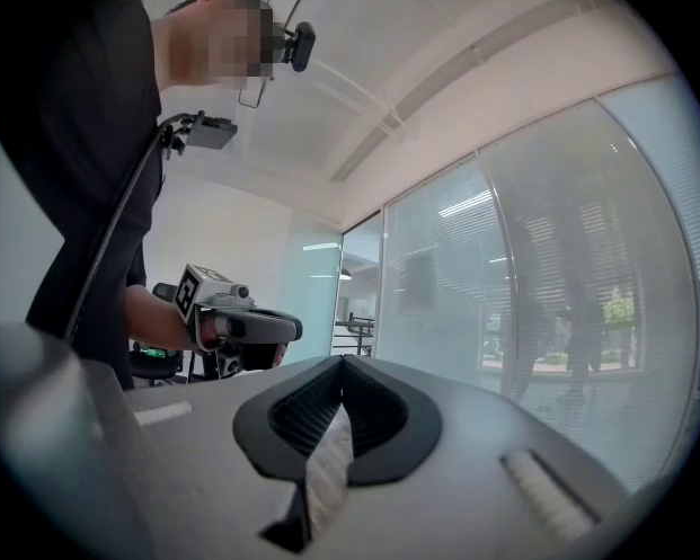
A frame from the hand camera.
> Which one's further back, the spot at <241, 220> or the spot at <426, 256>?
The spot at <241, 220>.
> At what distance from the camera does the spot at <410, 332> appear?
About 118.3 centimeters.
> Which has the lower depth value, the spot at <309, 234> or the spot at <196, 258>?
The spot at <196, 258>.
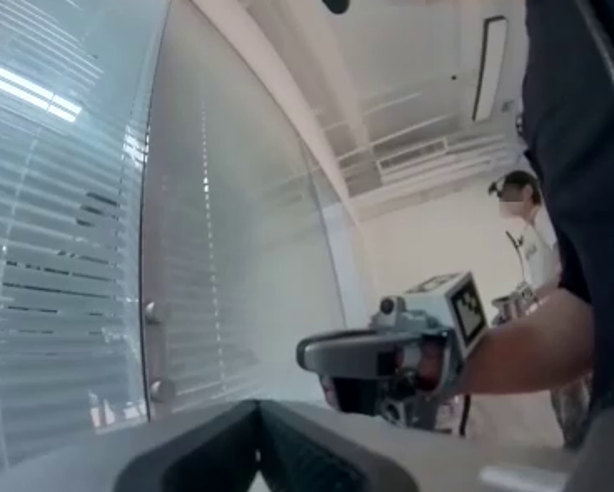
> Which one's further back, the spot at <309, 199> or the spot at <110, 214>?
The spot at <309, 199>.
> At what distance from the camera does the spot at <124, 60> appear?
About 34.1 centimeters.
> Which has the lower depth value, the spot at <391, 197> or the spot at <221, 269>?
The spot at <221, 269>.
